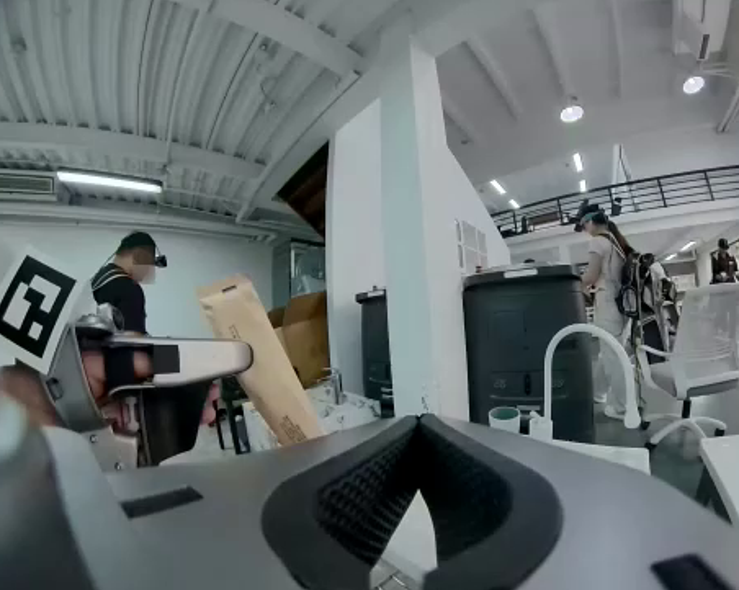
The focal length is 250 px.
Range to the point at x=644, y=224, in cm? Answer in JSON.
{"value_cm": 300}
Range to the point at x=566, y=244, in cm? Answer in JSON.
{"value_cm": 399}
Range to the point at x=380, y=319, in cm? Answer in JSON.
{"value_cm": 141}
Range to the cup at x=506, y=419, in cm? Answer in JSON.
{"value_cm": 52}
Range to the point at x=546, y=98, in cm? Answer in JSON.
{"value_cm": 350}
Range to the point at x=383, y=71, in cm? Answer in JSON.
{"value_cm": 104}
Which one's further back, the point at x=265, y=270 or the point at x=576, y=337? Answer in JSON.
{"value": "point at x=265, y=270"}
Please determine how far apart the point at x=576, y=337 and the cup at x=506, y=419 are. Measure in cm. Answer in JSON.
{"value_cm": 51}
